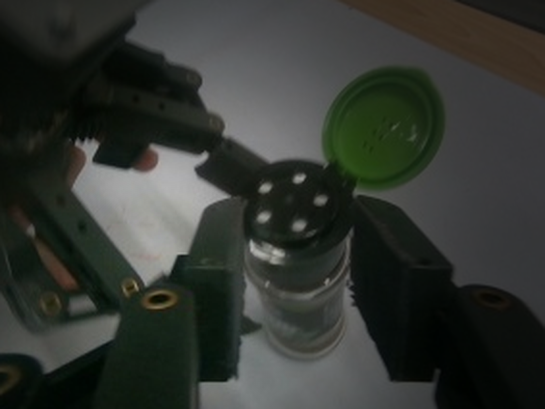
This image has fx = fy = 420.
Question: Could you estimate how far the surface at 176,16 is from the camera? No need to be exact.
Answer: 41 cm

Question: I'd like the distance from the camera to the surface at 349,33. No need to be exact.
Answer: 36 cm

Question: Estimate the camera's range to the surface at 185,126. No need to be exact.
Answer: 16 cm

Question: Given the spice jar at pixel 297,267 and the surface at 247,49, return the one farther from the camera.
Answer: the surface at 247,49

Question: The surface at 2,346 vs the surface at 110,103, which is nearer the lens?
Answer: the surface at 110,103

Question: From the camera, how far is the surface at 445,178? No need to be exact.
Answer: 26 cm

